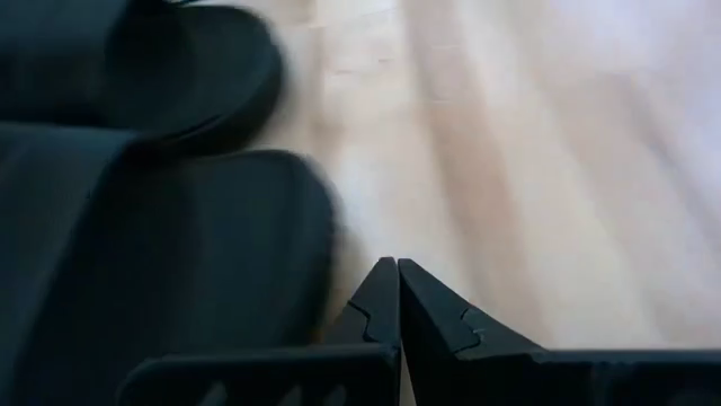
The z-distance from the camera to the spot at pixel (539, 195) is 11.4 cm.
Looking through the camera, the spot at pixel (58, 241) is about 8.4 cm away.
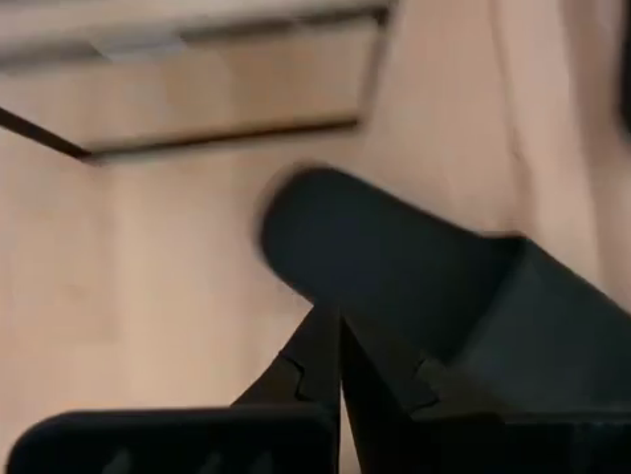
The z-distance from the camera to the spot at pixel (521, 343) is 24.1 cm.
Looking through the camera, the spot at pixel (35, 417) is about 29.6 cm away.
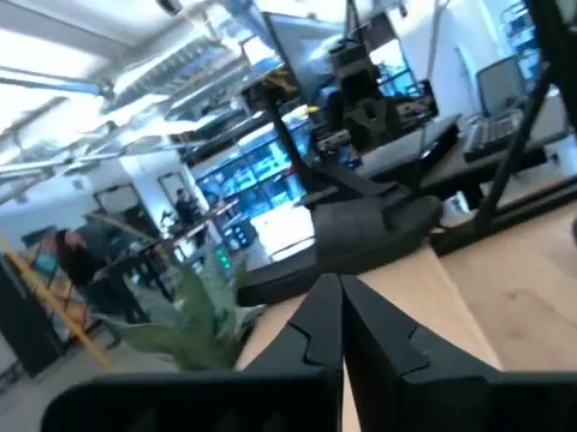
The z-distance from the camera to the spot at pixel (453, 71) is 447.4 cm.
Looking through the camera, the spot at pixel (450, 141) is about 128.3 cm away.
